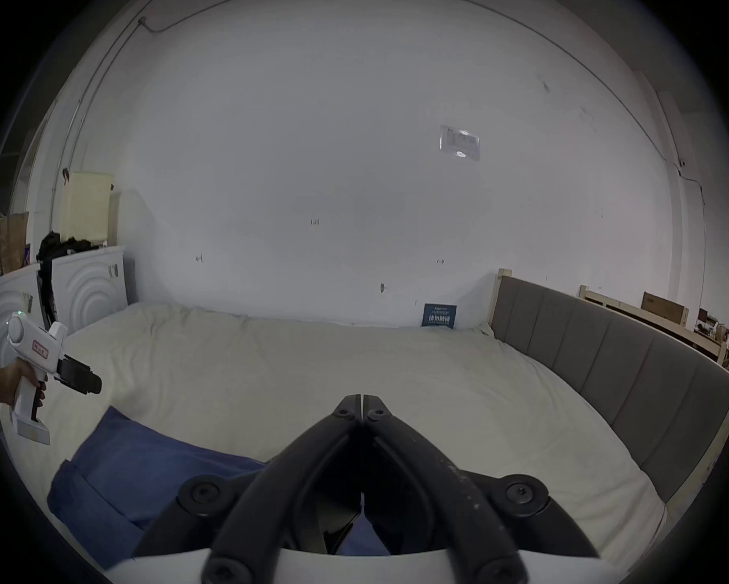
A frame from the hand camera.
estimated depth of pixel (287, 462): 54 millimeters
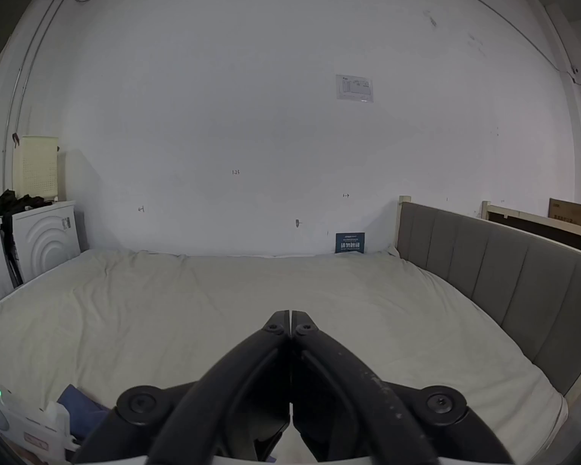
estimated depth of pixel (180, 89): 988 millimeters
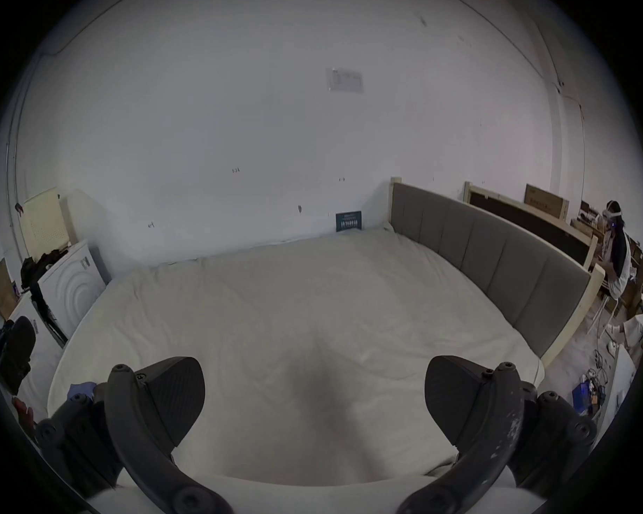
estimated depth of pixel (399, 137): 1101 millimeters
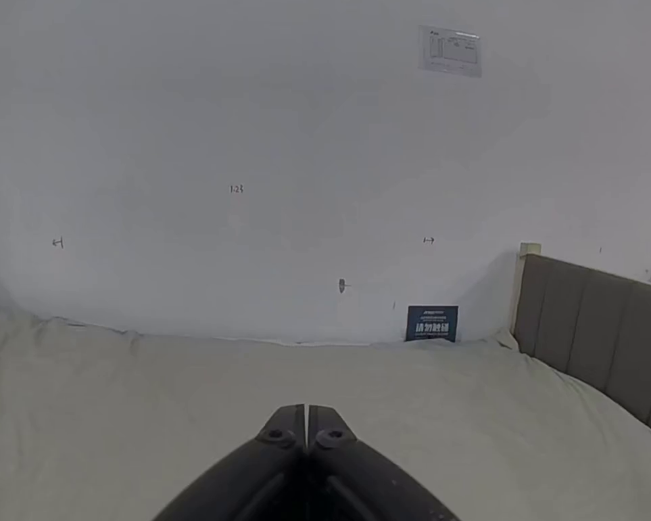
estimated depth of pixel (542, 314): 1000 millimeters
